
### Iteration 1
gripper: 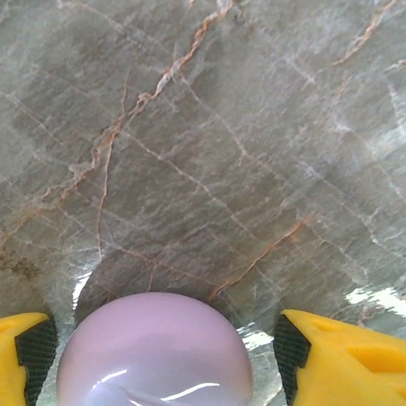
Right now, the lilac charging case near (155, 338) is 0.8 inches from the gripper tips.

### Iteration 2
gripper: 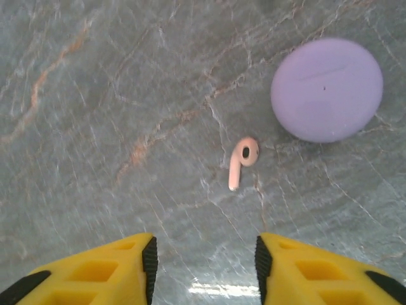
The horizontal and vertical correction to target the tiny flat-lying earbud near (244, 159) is 0.8 inches to the right and 0.4 inches up.
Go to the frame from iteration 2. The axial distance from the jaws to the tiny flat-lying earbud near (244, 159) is 2.0 inches.
